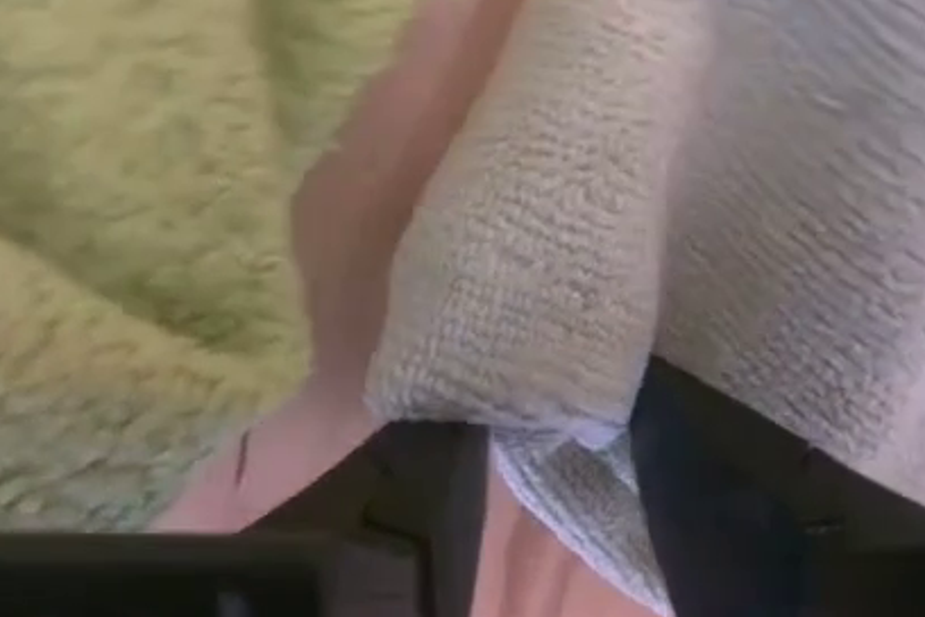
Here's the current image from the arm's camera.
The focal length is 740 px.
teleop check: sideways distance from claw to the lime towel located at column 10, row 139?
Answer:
left 64 millimetres
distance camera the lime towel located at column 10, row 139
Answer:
81 millimetres
